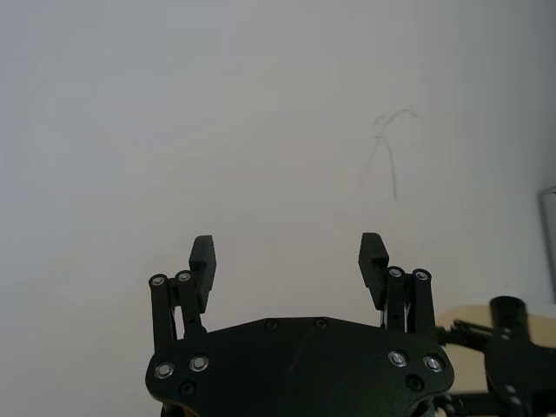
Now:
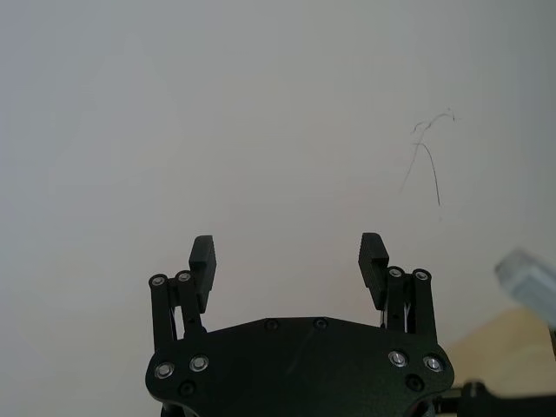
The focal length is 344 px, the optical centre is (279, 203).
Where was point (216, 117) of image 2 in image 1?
[165, 89]
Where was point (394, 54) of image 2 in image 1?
[359, 43]
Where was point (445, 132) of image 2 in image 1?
[405, 128]
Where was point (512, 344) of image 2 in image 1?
hidden
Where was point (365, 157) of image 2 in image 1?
[324, 147]
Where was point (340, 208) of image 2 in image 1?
[296, 197]
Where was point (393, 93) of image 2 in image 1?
[356, 83]
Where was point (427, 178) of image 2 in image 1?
[386, 173]
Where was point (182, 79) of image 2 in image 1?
[128, 43]
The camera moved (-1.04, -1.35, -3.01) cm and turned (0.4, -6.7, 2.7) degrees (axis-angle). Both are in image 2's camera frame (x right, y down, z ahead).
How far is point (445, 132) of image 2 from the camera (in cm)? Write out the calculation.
Match in image 1: (405, 128)
Lens distortion: small
Corrected for the turn = (405, 128) rotated by (-0.4, 6.7, -2.7) degrees = (449, 120)
Disparity in y = 120 - 132 = -12 px
Pixels from centre = 120 - 203 = -83 px
Depth = (focal length * move down - pixels from centre * move ahead) / disparity = (344 * (-1.35) - (-83) * (-3.01)) / (-12) = (-464.4 - 249.83) / (-12) = -714.23 / (-12) = 59.5 cm
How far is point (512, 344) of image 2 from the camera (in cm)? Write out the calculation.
Match in image 1: hidden, so can't triangulate
Depth ~ 61.5 cm
